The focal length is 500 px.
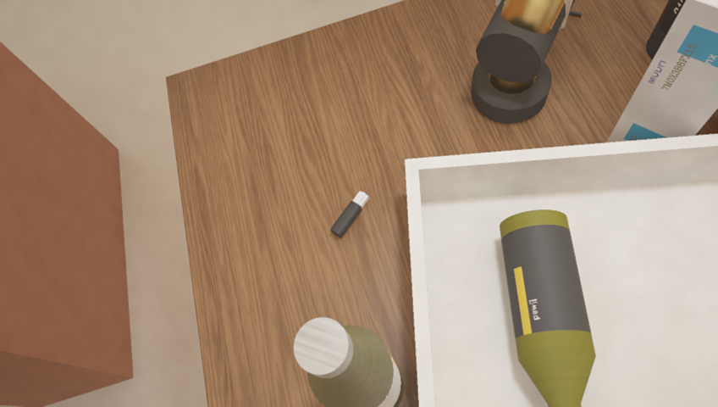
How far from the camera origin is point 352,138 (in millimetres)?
598

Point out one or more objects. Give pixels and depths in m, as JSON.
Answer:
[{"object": "plug", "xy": [349, 214], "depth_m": 0.539}, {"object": "bottle", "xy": [347, 365], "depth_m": 0.277}]

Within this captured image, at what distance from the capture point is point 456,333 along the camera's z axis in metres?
0.48

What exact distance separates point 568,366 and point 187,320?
3.994 ft

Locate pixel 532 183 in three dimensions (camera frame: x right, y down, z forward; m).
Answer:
(0.178, -0.020, 0.512)

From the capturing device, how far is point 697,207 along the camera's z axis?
501mm

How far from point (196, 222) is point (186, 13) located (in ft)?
5.39

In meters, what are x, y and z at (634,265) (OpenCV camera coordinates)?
(0.268, 0.060, 0.485)

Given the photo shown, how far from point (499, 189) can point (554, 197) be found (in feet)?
0.19

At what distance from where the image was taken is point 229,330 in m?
0.52

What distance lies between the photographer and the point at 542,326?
0.42 metres

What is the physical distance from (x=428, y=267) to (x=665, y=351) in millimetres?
225

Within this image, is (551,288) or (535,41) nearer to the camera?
(551,288)

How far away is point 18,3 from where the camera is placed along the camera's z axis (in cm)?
212.5

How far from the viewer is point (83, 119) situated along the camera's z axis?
1530mm

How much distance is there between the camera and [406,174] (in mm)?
482

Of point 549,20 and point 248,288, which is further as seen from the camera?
point 248,288

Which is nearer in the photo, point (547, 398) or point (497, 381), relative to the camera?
point (547, 398)
